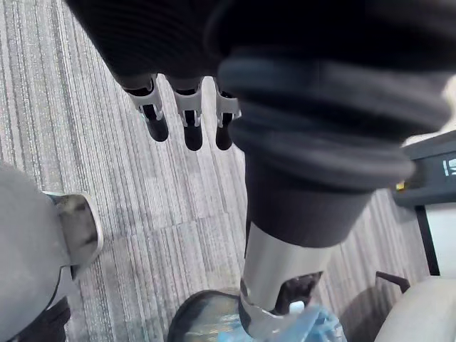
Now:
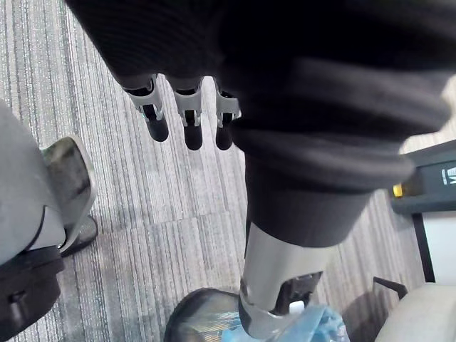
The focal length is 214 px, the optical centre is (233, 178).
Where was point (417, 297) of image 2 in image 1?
[420, 291]
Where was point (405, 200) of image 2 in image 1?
[407, 193]
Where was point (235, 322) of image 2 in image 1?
[235, 324]
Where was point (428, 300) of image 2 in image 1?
[430, 294]
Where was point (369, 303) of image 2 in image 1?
[372, 297]
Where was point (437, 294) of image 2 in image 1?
[440, 287]
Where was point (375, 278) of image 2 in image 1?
[377, 273]
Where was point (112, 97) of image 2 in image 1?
[108, 106]
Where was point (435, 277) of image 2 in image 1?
[440, 270]
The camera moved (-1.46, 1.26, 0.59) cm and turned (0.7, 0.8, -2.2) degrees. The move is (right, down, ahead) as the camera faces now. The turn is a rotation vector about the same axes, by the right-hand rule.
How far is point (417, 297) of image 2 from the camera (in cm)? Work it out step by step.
Same point in image 1: (420, 291)
Lens distortion: small
Without the rotation = (420, 291) rotated by (-0.7, -0.8, 2.2) degrees = (412, 300)
Disparity in x = 412 - 417 = -5 px, too small to triangulate
Depth ≈ 64.0 cm
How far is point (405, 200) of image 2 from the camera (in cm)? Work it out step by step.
Same point in image 1: (407, 193)
Lens distortion: small
Without the rotation = (407, 193) rotated by (-0.7, -0.8, 2.2) degrees = (402, 202)
Disparity in x = 402 - 405 = -3 px, too small to triangulate
Depth ≈ 106.4 cm
